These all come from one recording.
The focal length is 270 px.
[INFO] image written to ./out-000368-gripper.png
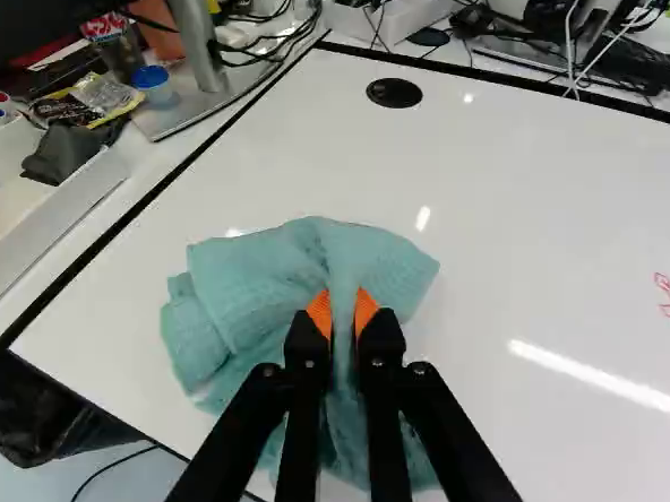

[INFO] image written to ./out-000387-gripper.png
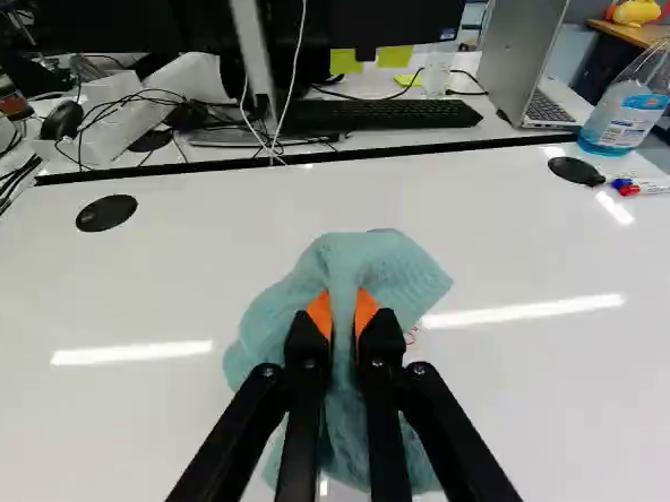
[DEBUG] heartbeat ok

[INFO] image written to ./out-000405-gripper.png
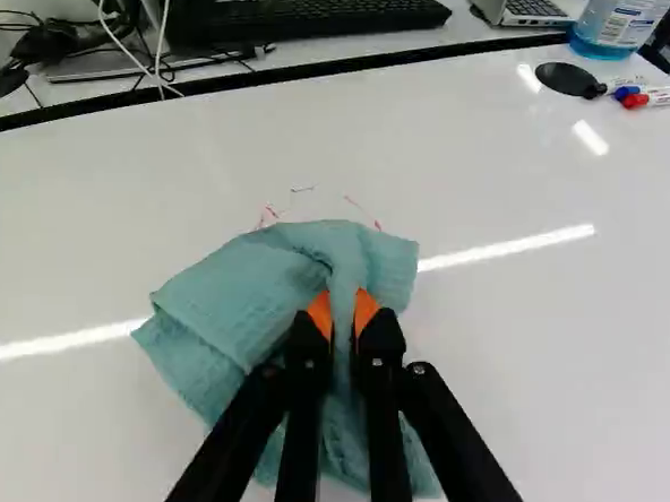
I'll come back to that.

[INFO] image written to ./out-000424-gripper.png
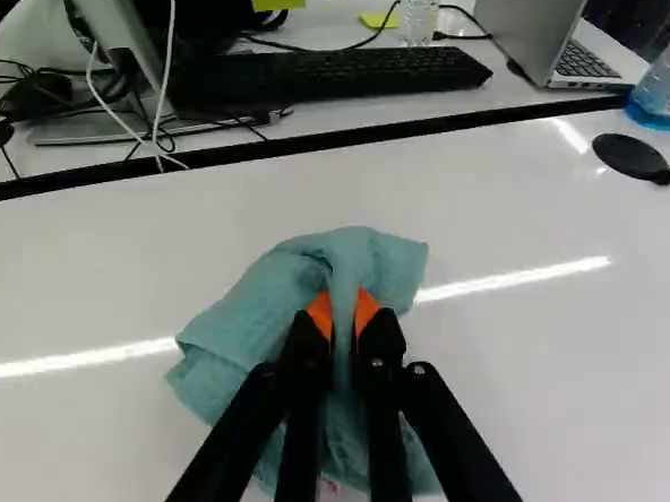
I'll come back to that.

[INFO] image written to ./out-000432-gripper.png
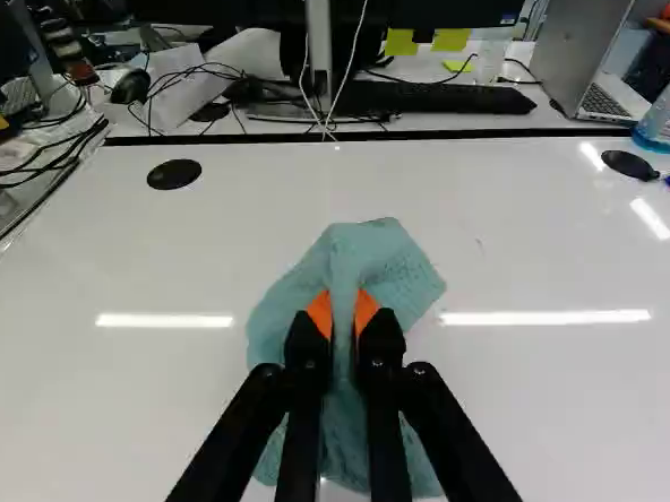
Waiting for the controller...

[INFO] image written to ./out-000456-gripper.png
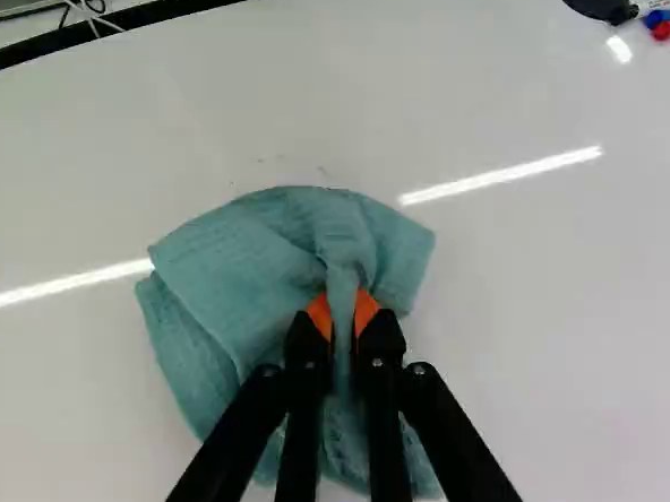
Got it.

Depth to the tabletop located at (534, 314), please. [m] 0.206 meters
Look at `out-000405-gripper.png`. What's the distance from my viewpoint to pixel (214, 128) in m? 0.334 meters
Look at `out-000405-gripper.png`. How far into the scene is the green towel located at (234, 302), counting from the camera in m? 0.172 meters
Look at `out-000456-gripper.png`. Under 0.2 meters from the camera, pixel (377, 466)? Yes
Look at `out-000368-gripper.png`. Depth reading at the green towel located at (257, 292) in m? 0.182 meters
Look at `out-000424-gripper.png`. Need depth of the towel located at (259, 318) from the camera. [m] 0.166 meters
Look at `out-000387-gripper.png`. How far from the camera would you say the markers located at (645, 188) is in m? 0.441 meters
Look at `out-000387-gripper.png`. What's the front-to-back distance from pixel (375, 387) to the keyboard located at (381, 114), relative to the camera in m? 0.461 meters
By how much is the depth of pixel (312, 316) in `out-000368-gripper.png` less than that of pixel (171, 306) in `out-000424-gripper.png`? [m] 0.082 meters
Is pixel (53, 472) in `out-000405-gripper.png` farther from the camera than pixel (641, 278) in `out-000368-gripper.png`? No
